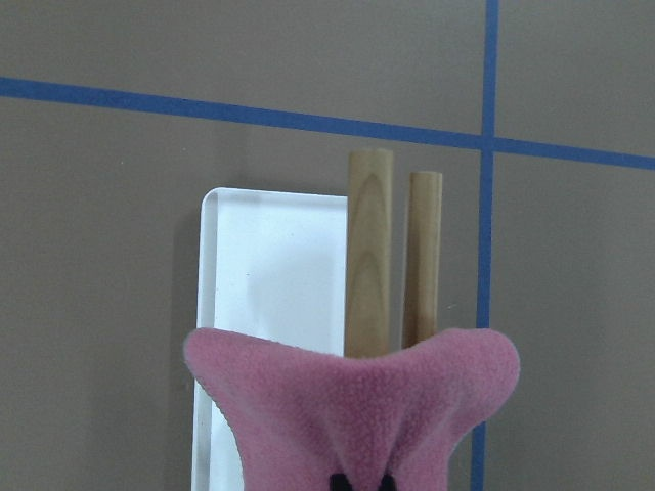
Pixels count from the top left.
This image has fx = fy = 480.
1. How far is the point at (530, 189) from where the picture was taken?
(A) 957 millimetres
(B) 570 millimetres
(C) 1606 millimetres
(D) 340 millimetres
D
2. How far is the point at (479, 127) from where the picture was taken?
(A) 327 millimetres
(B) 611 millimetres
A
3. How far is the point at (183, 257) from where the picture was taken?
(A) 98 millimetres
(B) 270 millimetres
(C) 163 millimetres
B
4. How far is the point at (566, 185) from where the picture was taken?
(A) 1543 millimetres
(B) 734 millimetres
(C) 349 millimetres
C
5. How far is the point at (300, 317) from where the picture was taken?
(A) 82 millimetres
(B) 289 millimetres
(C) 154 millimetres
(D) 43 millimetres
B
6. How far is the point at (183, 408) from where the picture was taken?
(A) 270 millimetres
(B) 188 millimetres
A
